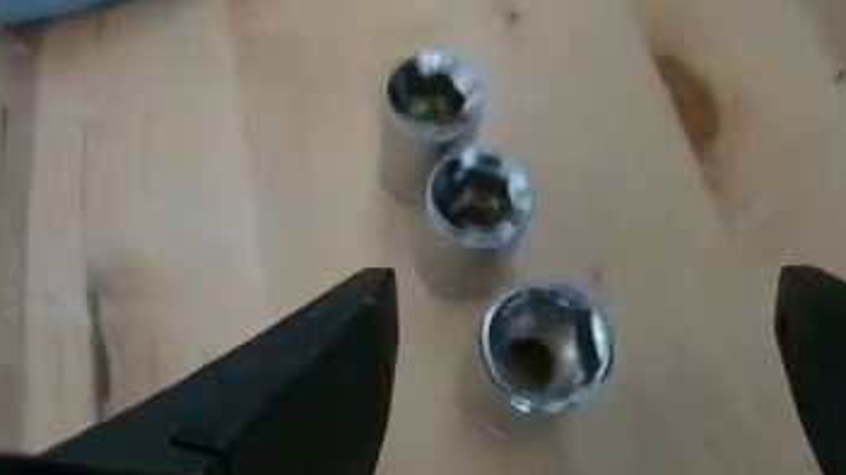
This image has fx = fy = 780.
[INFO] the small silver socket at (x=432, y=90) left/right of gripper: Left.
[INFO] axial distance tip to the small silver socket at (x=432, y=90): 31 millimeters.
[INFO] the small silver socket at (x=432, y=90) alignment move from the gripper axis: Left 24 millimeters and up 21 millimeters.
